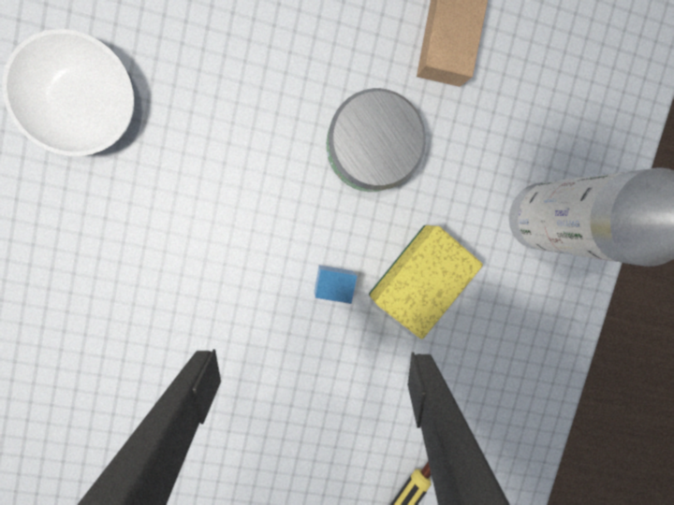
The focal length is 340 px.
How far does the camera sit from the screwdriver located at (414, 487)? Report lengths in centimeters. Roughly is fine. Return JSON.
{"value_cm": 35}
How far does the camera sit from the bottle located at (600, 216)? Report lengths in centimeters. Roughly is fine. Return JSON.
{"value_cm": 24}
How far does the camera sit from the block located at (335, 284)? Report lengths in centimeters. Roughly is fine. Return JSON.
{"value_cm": 31}
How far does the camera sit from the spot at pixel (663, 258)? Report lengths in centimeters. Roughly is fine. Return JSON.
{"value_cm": 23}
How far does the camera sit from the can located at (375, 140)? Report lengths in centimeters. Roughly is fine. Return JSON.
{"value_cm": 29}
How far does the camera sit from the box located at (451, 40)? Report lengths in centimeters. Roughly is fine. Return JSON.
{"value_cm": 30}
